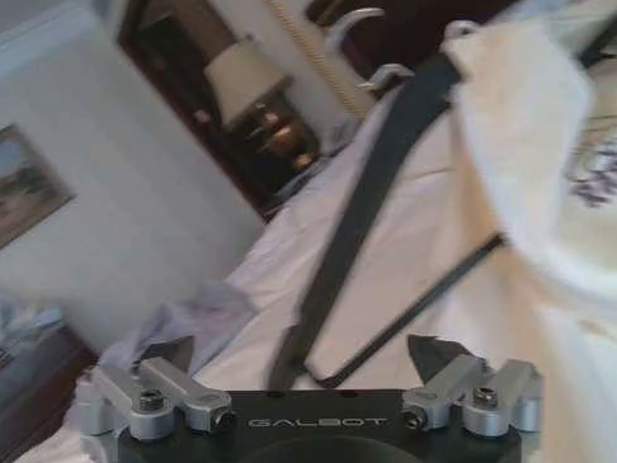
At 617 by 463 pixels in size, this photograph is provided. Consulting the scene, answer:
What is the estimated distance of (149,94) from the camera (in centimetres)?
361.0

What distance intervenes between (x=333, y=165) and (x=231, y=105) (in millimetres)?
1075

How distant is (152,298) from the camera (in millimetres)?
3369

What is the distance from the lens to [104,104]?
3437 mm

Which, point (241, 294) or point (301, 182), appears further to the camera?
point (301, 182)

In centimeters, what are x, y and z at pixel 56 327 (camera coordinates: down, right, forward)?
(51.5, -134.4, 257.5)

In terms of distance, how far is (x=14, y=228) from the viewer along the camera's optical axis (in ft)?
9.85

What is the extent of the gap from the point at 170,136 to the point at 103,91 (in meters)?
0.55

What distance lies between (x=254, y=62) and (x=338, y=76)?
0.41 metres

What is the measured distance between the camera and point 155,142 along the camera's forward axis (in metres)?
3.57

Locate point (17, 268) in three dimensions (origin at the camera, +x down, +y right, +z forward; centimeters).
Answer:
(22.8, -180.4, 297.2)

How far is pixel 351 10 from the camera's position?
81.53 inches

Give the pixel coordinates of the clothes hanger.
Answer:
(368, 207)

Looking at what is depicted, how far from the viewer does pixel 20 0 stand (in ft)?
9.87

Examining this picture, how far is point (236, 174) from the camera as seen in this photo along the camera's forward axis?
3.70 metres

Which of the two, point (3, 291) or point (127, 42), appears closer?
point (3, 291)

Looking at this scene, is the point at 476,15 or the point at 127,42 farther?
the point at 127,42

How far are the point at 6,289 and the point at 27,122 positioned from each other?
110.2 cm
